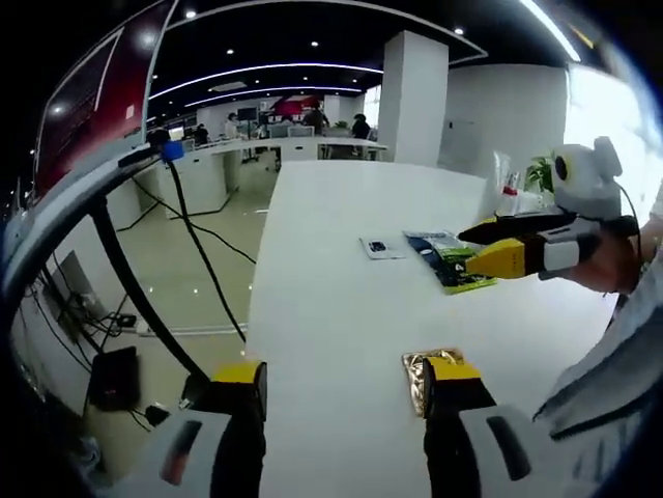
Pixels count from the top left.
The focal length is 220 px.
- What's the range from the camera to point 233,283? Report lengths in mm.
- 1331 mm
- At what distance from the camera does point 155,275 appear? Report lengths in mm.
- 1301 mm
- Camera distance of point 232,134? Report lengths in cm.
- 397.1 cm
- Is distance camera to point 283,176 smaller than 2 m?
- yes
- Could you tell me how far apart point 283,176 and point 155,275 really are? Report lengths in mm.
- 1498 mm
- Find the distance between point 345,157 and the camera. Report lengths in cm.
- 301.4 cm
